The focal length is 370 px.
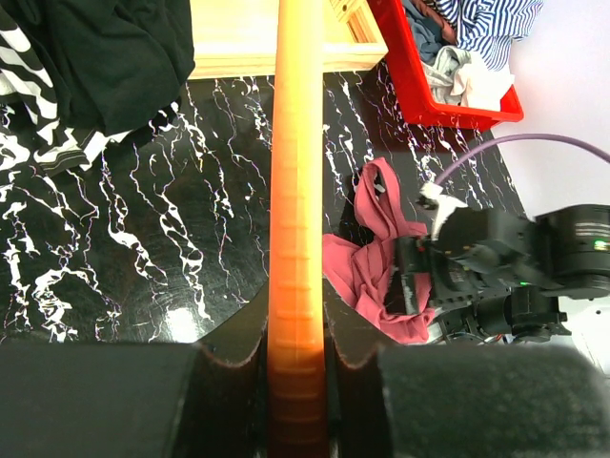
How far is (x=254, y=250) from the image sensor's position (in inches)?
18.79

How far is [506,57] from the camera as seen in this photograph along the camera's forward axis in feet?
2.35

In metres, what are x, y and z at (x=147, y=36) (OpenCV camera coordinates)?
(-0.157, -0.193, 0.362)

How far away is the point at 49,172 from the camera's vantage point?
0.39 meters

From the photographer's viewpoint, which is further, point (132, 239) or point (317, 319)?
point (132, 239)

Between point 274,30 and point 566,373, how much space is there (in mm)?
651

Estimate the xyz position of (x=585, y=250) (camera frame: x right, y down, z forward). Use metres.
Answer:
(0.249, 0.016, 0.327)

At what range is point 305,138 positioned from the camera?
0.256 ft

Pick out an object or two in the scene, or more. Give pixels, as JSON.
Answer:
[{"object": "hanger", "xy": [295, 172]}]

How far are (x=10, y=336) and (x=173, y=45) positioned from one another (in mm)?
328

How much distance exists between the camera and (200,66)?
477 mm

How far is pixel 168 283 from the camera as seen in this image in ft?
1.37

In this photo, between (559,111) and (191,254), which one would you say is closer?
(191,254)

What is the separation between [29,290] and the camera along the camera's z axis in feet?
1.16

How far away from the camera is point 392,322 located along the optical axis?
1.666 feet

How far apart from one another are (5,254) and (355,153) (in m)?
0.47

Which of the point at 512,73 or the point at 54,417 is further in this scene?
the point at 512,73

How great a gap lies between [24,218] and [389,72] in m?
0.63
